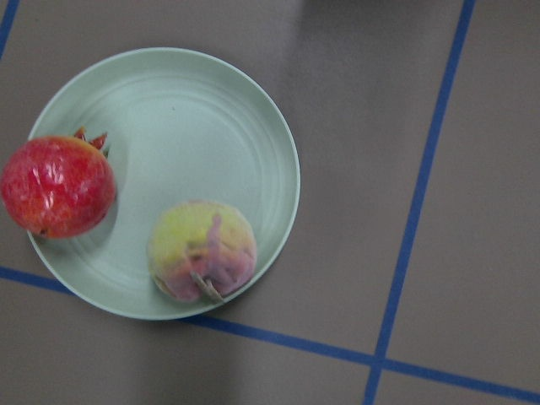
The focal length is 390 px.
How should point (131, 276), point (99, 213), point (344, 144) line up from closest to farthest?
point (99, 213), point (131, 276), point (344, 144)

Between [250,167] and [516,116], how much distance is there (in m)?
0.248

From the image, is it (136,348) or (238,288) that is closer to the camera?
(238,288)

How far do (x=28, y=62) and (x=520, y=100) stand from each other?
449 millimetres

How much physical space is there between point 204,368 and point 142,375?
0.054m

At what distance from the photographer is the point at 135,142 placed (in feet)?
1.121

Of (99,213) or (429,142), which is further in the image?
(429,142)

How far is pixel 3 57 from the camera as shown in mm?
349

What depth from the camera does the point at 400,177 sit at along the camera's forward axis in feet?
1.149

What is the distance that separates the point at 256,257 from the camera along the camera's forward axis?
0.317 m

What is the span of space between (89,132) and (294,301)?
23.0 cm

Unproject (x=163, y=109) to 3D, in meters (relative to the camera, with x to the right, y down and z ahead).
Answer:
(-0.095, -0.081, 0.344)

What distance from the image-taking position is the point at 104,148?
337 mm

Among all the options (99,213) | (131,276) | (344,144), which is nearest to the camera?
(99,213)

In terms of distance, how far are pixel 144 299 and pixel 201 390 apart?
9.4 centimetres

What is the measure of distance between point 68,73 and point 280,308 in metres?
0.282

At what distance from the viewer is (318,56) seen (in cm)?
35.5

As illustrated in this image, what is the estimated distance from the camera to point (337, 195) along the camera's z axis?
348mm

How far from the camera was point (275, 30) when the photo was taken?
1.165 ft

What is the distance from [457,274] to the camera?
1.143 ft

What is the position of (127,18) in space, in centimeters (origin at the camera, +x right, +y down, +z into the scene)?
(-12.9, -16.6, 35.3)

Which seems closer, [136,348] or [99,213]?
[99,213]

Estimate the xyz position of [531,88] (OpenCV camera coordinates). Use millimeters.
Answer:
(241, -104, 356)
